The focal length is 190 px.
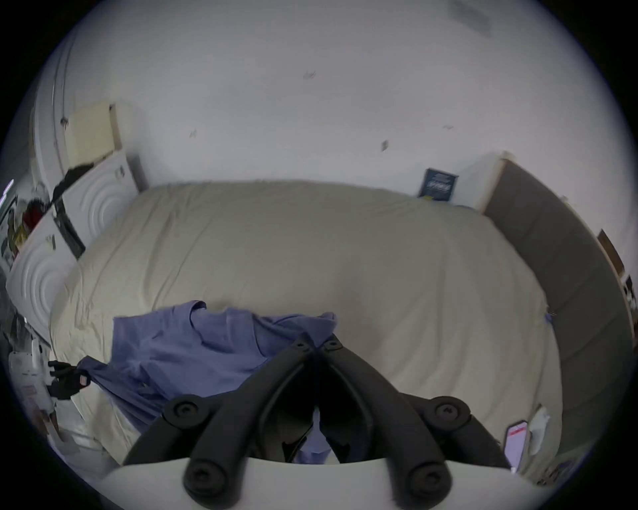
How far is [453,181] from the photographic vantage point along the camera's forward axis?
0.725m

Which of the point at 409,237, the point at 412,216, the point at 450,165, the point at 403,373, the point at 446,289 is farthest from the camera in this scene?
the point at 450,165

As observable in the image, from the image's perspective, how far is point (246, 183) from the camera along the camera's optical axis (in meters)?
0.780

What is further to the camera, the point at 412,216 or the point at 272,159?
the point at 272,159

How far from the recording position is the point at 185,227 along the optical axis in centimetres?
53.8

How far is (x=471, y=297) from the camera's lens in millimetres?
353

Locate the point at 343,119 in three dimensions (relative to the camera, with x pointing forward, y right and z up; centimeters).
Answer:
(64.6, 10.2, 56.6)

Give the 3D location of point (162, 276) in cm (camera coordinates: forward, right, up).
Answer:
(38.7, -41.7, -5.7)

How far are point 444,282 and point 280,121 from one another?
2.816 feet

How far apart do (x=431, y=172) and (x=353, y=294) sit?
740mm

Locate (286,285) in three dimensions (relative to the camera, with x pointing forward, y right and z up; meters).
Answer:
(0.391, -0.070, -0.063)

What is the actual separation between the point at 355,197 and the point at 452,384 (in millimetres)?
653

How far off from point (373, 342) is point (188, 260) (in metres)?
0.491

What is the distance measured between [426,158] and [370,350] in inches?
32.39

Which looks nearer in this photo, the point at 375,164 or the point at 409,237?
the point at 409,237

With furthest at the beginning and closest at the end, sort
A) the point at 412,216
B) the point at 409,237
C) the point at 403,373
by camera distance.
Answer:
the point at 412,216 → the point at 409,237 → the point at 403,373

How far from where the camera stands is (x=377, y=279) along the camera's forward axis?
0.404 meters

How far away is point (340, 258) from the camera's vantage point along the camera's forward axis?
450 mm

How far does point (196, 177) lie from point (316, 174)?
2.415 ft

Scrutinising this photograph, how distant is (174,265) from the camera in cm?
41.8

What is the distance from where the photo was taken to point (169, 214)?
0.599 metres

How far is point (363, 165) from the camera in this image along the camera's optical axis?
776 millimetres

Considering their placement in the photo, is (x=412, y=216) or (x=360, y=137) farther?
(x=360, y=137)
